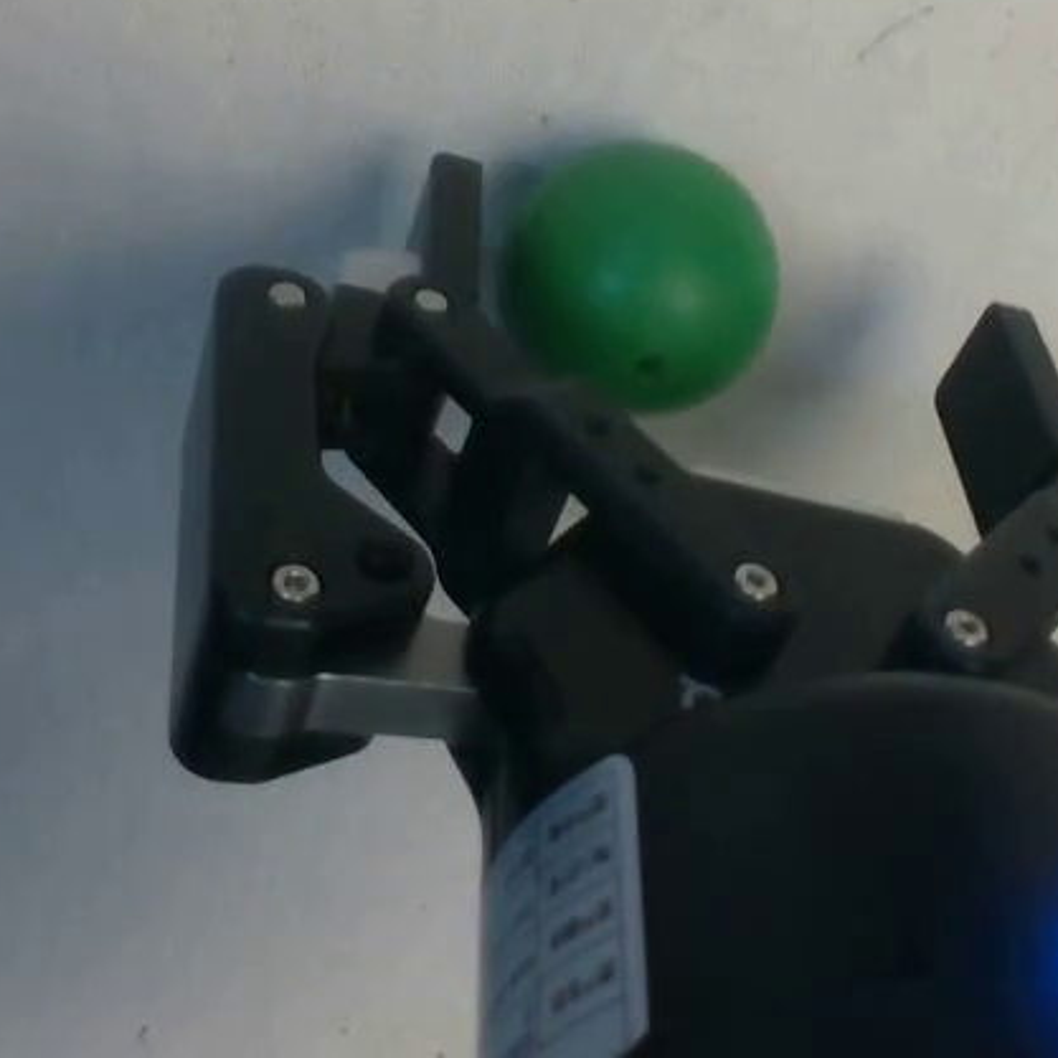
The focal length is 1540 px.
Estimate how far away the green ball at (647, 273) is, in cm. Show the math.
Actual span: about 4.3 cm
Edge pixels: (517, 215), (770, 328)
Span in pixels = sqrt((770 - 517)^2 + (328 - 215)^2) = 277 px
Distance = focal length * actual span / span in pixels = 1540 * 4.3 / 277 = 23.9 cm
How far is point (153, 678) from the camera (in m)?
0.313
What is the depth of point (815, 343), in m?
0.280
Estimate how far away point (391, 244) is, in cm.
25.8
